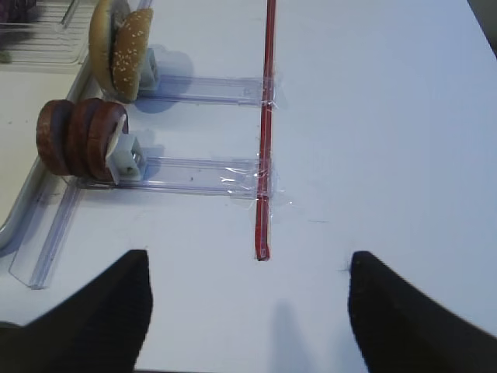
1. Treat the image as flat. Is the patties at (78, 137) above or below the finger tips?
In the image, the patties at (78, 137) is above the finger tips.
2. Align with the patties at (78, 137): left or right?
Easy: left.
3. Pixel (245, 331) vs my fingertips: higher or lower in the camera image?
Pixel (245, 331) is lower in the camera image.
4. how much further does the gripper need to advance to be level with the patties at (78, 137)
Around 17.3 cm forward.
